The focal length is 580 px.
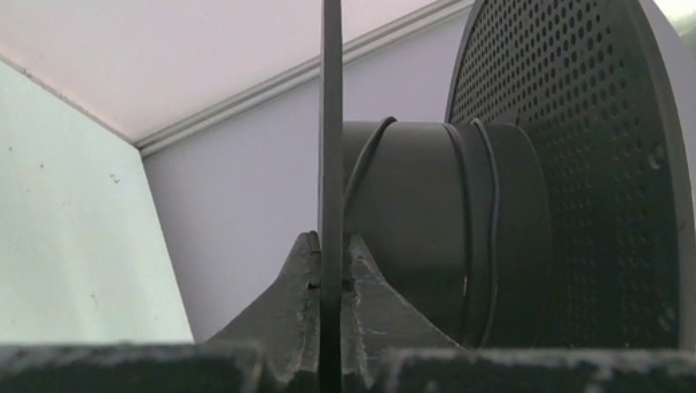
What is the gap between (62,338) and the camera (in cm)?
60.3

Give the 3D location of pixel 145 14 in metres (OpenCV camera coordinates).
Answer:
(-0.279, -0.252, 0.779)

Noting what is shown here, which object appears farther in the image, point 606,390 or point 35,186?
point 35,186

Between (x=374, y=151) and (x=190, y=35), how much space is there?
775 millimetres

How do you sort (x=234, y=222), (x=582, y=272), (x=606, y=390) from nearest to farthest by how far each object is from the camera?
(x=606, y=390) → (x=582, y=272) → (x=234, y=222)

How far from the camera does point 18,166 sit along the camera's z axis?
0.654 m

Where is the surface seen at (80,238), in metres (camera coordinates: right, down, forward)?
(-0.335, 0.053, 0.718)

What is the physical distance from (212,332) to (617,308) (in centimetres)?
92.3

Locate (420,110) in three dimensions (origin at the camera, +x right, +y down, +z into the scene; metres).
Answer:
(0.127, -0.152, 1.008)

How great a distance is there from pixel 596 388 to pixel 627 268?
0.311 ft

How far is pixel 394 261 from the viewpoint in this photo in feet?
0.497

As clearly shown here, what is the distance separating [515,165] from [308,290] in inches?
3.04

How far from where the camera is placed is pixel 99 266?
2.409 feet

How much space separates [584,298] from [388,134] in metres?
0.064

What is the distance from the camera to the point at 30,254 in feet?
2.001

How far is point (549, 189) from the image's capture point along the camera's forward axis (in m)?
0.150

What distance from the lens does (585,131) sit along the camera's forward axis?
13.1cm

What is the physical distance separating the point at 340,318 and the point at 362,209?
62 millimetres

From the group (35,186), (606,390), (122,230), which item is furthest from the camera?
(122,230)

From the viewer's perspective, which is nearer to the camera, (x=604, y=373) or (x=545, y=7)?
(x=604, y=373)

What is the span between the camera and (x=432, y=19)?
1010mm

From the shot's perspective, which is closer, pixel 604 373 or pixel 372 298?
pixel 604 373

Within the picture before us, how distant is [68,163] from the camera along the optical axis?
0.767 meters
